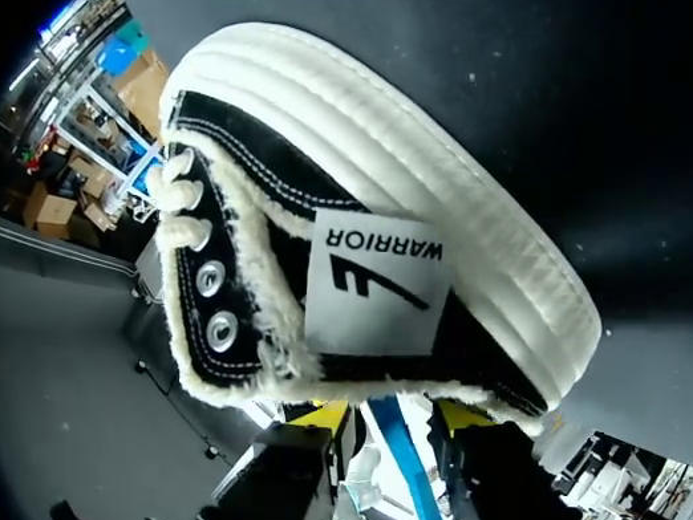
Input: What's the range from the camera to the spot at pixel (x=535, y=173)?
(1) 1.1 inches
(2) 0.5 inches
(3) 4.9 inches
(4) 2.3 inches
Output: (4)
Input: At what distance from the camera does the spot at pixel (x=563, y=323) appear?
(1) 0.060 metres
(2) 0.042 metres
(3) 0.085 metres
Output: (1)
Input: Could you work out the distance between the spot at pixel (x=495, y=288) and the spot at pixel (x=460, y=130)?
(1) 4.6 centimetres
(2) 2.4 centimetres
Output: (1)
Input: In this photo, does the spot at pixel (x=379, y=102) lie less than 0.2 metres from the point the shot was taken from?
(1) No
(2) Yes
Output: (2)
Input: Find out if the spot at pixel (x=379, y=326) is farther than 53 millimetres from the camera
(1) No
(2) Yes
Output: (2)
